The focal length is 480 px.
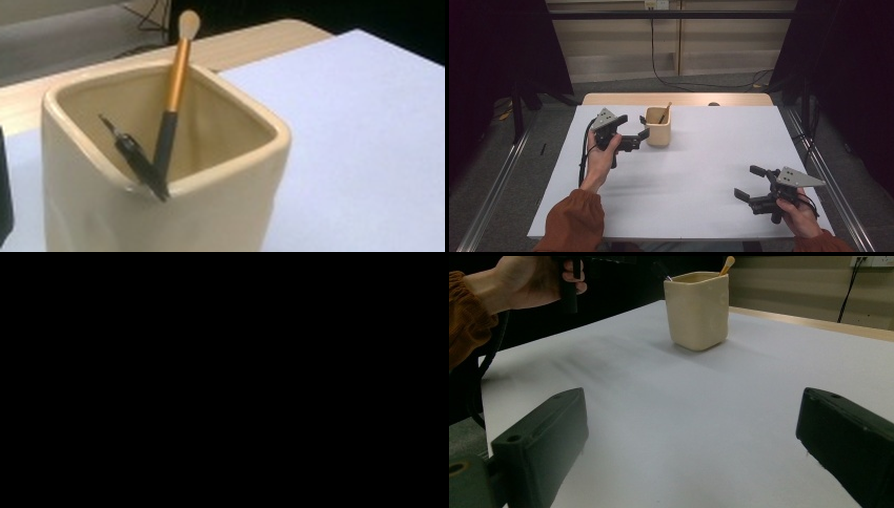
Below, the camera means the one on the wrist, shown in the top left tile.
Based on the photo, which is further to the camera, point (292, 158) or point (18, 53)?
point (18, 53)

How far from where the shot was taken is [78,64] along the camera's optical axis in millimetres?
1793

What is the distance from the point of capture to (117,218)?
0.16m

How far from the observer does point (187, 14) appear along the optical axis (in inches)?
8.85

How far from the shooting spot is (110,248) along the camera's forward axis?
0.544 feet

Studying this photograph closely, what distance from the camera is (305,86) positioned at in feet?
1.57

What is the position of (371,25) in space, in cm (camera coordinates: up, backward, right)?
(24.7, -117.9, 36.1)

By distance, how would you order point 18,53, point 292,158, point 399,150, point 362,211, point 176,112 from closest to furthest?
point 176,112 → point 362,211 → point 292,158 → point 399,150 → point 18,53

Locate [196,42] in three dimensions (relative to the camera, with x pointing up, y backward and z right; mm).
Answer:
(101, -573, -33)

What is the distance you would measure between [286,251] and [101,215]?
157mm

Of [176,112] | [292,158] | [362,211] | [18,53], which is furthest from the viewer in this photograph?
[18,53]

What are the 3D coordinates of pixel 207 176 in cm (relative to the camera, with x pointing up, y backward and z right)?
(-1.7, -16.2, -0.5)

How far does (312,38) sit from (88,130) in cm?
47.7

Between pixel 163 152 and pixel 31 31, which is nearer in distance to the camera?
pixel 163 152

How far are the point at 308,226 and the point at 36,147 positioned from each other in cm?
19.2

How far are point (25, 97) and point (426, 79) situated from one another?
16.49 inches

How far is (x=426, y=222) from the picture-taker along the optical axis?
336 mm

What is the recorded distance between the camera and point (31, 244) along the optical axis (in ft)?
0.85

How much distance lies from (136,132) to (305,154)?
18.0 centimetres

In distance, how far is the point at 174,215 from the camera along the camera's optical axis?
0.515ft

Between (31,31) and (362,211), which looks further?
(31,31)

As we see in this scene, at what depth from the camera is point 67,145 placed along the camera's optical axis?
6.73 inches

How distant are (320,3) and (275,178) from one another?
1171 millimetres
